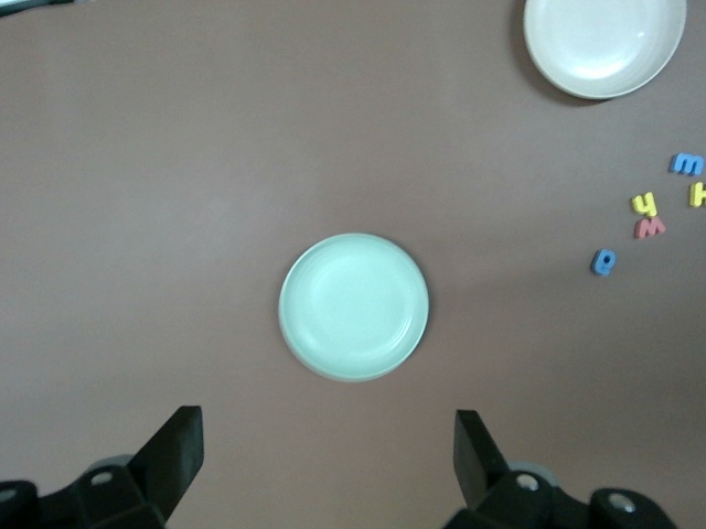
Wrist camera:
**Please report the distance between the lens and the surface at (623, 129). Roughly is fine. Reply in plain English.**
58 centimeters, roughly.

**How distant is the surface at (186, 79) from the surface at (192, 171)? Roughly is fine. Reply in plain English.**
approx 12 centimeters

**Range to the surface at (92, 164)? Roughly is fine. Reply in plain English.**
Looks like 59 centimeters.

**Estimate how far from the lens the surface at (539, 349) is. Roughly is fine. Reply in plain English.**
The surface at (539, 349) sits about 61 centimeters away.

